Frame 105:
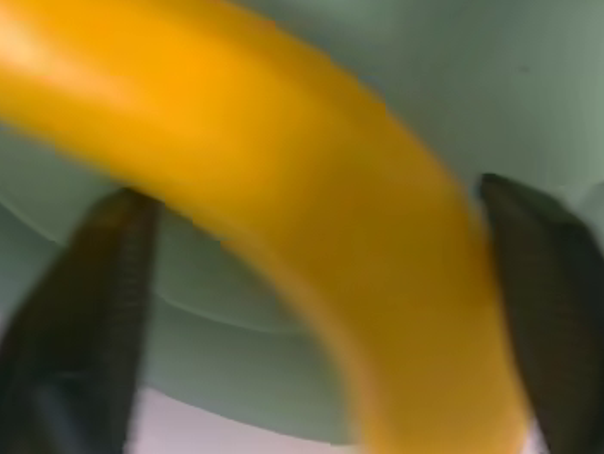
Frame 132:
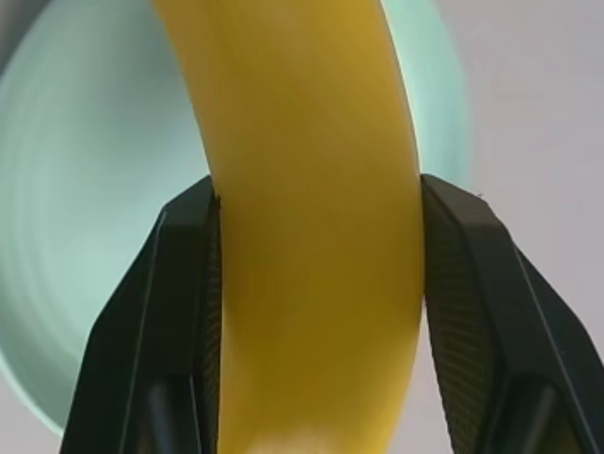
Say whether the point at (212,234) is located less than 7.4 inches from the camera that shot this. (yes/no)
Yes.
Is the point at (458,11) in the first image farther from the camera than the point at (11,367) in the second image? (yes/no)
No.
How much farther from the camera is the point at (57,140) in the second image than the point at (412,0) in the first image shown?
2.0 inches.
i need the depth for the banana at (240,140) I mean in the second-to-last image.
4.1 inches.
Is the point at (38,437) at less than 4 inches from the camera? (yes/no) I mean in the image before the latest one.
Yes.
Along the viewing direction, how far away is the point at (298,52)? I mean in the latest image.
4.0 inches.
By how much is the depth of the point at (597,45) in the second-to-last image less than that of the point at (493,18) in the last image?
4.3 inches.
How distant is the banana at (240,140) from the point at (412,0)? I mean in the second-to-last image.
2.3 inches.
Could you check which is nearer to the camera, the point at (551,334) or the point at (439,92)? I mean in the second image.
The point at (551,334).
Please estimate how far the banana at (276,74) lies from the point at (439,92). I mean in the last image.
6.3 inches.
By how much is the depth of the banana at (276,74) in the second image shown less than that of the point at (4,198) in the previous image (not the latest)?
1.0 inches.
